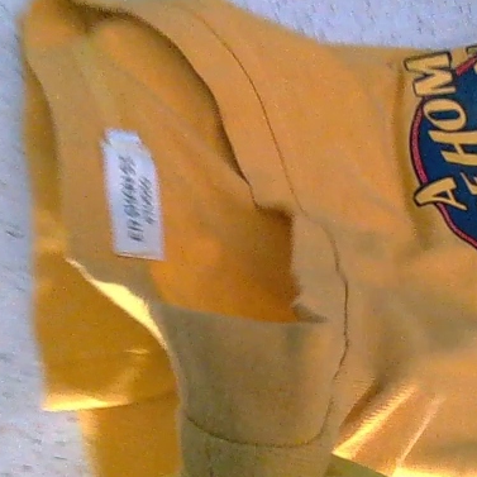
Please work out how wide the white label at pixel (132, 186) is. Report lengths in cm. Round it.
2 cm.
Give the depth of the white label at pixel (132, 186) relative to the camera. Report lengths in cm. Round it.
18 cm.
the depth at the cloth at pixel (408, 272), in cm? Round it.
21 cm.
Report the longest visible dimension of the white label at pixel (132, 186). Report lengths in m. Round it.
0.05 m.
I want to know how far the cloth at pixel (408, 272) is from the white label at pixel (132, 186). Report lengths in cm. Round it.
12 cm.
